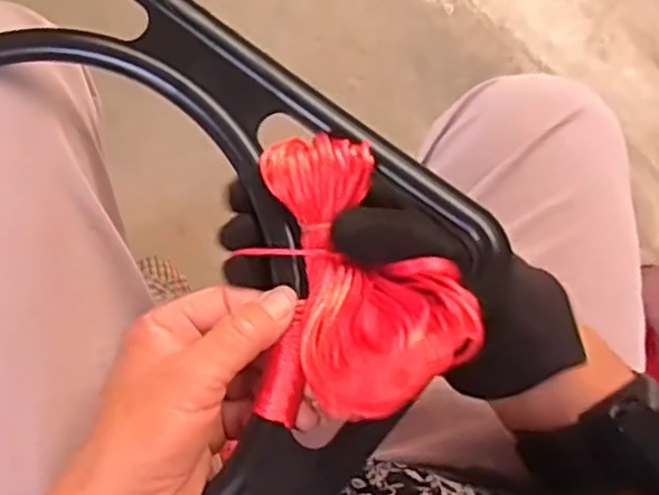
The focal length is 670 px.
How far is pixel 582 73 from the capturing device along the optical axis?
3.378 ft

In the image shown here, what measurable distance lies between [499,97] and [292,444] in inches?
13.41

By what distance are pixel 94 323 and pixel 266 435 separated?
106mm

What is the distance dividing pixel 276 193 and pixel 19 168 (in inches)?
5.06

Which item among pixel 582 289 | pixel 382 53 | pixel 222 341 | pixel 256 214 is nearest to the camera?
pixel 222 341

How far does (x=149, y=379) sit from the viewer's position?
0.259 metres

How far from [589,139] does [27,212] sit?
384 mm

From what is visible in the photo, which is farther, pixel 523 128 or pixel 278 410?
pixel 523 128

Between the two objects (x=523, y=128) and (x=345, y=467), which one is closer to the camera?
(x=345, y=467)

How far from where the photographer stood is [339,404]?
258mm

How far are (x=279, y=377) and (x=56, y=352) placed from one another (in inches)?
4.32

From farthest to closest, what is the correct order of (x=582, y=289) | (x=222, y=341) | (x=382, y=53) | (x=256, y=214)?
(x=382, y=53), (x=582, y=289), (x=256, y=214), (x=222, y=341)

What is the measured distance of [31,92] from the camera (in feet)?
1.069

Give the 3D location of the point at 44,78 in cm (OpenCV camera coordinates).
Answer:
(-15.1, -9.0, 33.4)

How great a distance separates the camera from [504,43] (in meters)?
1.002

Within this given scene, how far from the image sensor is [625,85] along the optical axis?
1032 millimetres

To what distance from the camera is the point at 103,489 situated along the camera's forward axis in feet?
0.807

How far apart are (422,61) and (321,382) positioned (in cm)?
77.3

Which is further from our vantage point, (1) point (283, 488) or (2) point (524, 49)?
(2) point (524, 49)

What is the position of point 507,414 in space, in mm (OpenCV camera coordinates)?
(85, 85, 364)

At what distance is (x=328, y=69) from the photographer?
974mm

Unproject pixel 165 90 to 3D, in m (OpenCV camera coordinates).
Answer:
(-0.079, -0.075, 0.313)

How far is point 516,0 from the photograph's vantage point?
1048 millimetres
